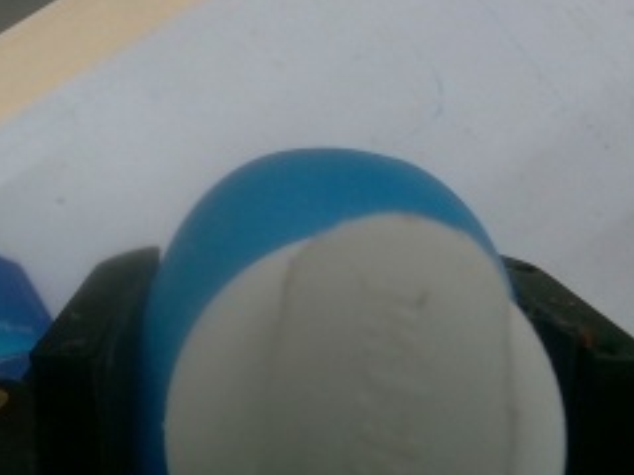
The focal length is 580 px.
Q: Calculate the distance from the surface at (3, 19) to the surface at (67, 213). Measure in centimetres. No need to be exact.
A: 98
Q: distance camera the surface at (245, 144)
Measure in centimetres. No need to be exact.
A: 48
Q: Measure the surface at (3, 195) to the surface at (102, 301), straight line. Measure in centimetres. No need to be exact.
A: 45
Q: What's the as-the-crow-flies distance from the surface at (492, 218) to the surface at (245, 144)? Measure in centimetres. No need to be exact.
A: 21
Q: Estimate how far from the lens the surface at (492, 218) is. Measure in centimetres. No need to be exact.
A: 48
